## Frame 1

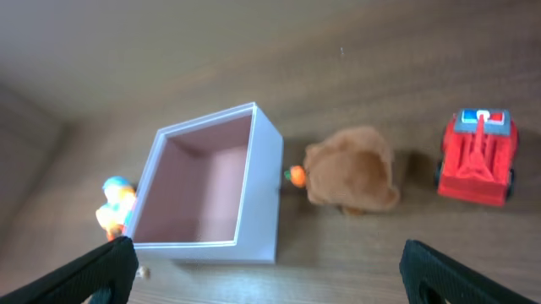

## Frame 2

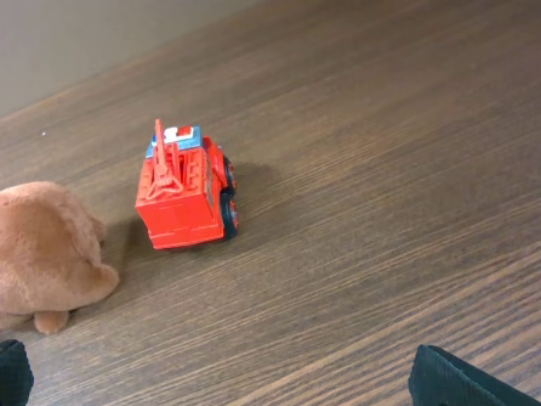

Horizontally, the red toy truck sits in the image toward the left.
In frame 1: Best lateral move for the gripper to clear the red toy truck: left.
